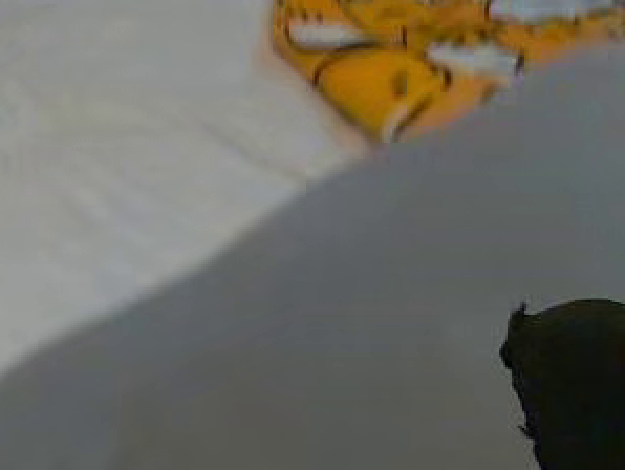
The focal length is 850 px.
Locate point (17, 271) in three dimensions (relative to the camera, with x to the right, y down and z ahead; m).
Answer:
(-0.182, 0.023, 0.506)

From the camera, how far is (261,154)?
26.02 inches

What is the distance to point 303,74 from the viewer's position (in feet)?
2.592

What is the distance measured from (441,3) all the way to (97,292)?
60.5 cm

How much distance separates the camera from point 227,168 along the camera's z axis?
2.094 ft

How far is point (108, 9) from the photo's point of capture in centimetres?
97.3

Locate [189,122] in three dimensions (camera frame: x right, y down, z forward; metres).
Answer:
(-0.104, -0.093, 0.710)

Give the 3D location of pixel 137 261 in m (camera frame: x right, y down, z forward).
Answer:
(-0.109, 0.017, 0.521)

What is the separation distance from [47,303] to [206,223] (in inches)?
5.08

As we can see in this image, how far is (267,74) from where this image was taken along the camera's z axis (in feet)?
2.640

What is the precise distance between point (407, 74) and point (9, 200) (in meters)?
0.324

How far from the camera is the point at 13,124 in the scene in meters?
0.699

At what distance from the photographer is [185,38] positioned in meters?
0.889

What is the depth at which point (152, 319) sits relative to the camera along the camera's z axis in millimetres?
268

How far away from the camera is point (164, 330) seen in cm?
26.1
